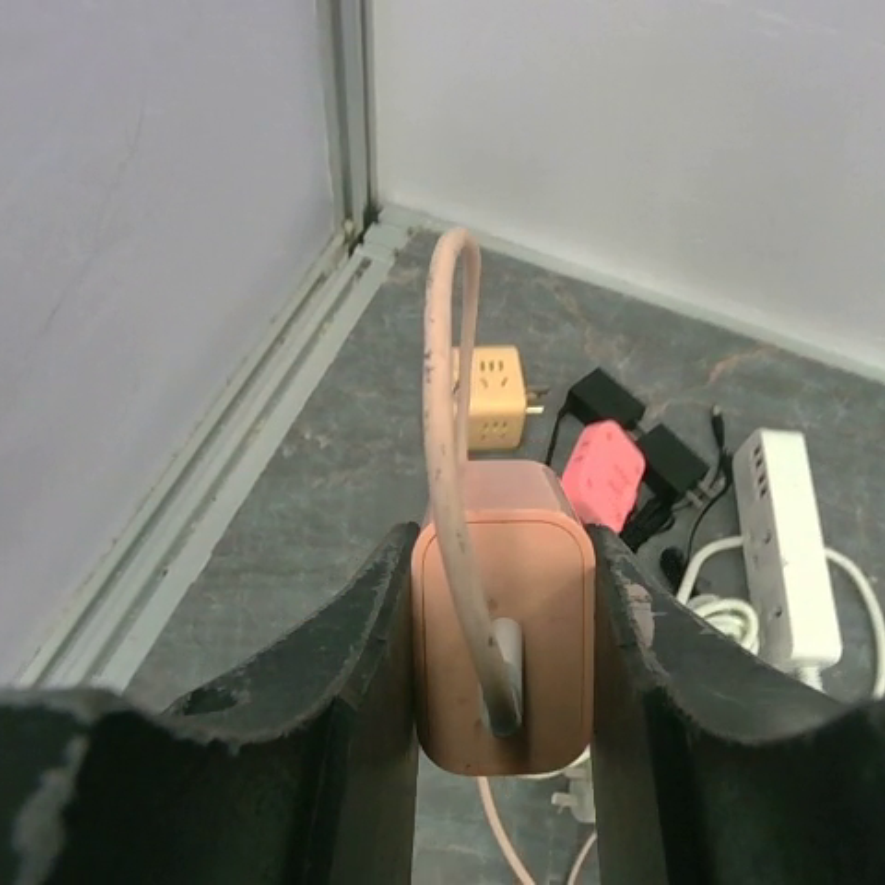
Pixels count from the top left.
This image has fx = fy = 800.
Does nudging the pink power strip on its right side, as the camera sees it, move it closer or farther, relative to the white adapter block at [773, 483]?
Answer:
Farther.
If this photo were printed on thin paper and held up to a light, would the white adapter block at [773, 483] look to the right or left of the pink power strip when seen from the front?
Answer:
Right.
